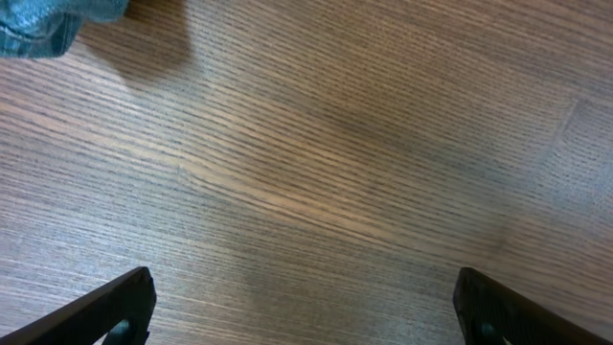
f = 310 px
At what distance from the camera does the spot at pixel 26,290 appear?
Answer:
approximately 0.149 m
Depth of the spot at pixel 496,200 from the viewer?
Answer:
approximately 0.156 m
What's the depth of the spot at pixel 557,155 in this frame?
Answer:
approximately 0.153 m
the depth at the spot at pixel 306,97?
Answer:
approximately 0.139 m
